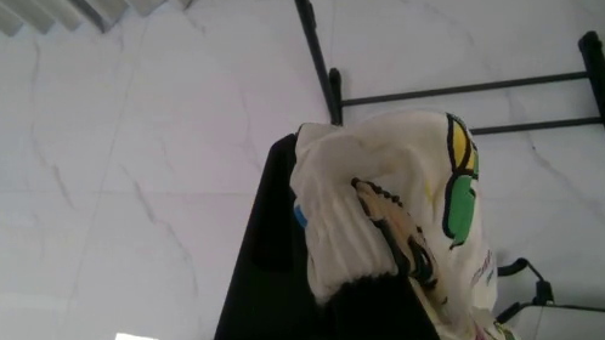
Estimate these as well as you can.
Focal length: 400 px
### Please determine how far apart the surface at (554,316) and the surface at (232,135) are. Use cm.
96.7

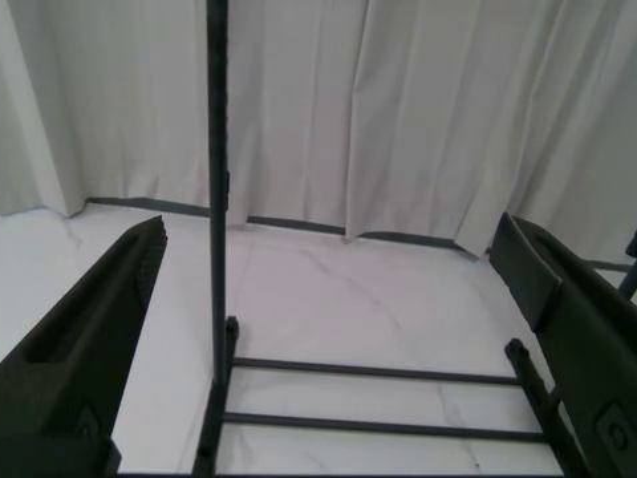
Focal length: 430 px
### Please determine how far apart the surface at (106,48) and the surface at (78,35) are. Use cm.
7.8

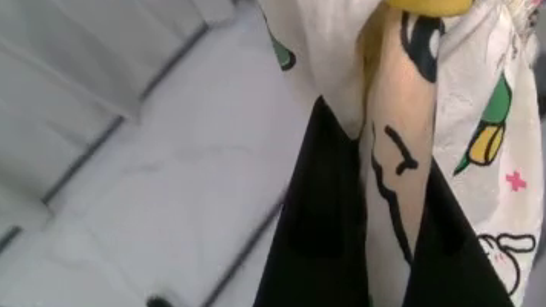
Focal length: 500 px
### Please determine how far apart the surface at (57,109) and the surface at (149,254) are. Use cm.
46.6

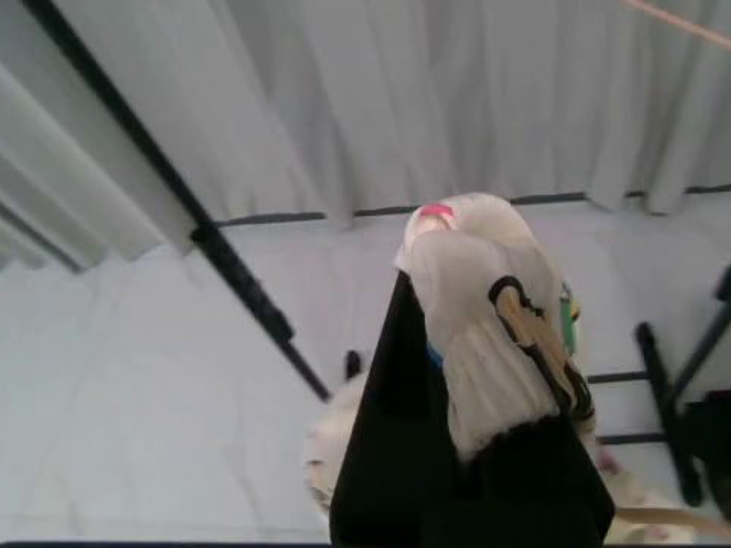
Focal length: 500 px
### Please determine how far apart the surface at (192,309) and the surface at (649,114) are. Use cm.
134.6

